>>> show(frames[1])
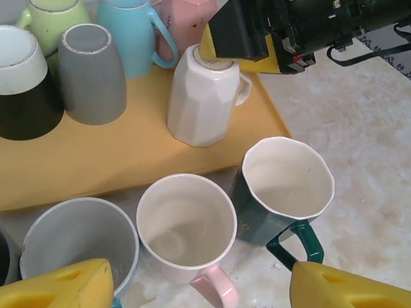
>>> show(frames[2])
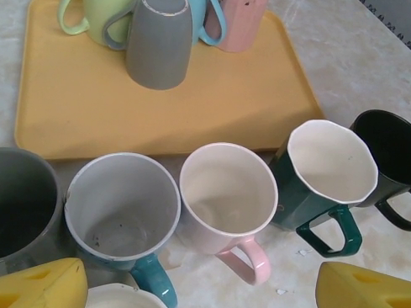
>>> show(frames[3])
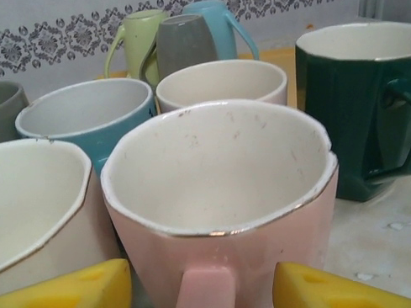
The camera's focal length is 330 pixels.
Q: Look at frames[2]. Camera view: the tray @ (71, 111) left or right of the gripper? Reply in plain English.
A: Pretty sure it's left.
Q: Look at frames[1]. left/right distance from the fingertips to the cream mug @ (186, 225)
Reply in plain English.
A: Probably 0.016 meters left.
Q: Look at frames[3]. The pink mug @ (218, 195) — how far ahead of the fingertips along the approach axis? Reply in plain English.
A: 0.071 meters or so.
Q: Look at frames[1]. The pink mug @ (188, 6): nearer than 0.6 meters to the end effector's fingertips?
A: Yes.
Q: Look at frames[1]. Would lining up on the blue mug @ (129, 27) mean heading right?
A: No.
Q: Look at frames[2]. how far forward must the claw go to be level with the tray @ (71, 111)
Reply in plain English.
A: Roughly 0.295 meters ahead of the tips.
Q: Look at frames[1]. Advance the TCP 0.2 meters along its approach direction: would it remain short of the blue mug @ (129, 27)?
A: Yes.
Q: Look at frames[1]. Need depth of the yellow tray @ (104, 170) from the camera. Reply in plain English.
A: Around 0.386 meters.
